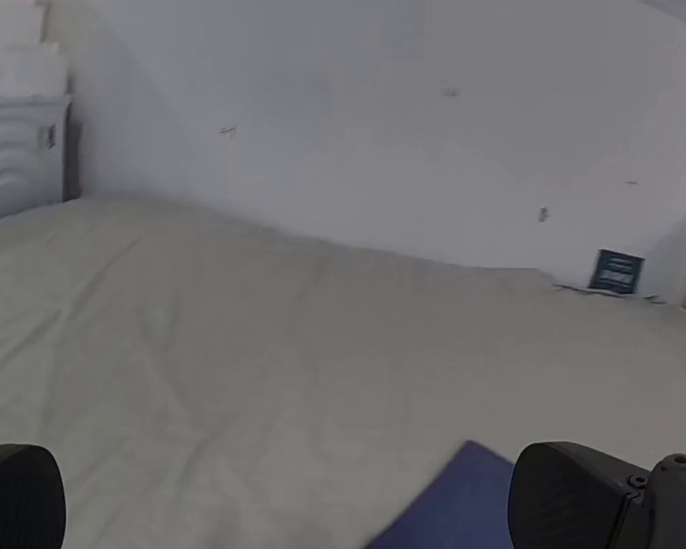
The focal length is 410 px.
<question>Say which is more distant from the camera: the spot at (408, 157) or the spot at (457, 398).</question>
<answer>spot at (408, 157)</answer>
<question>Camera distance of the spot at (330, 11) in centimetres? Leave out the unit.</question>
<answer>100.6</answer>
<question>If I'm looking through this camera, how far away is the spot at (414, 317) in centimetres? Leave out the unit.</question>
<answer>74.2</answer>
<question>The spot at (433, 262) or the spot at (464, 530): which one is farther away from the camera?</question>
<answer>spot at (433, 262)</answer>
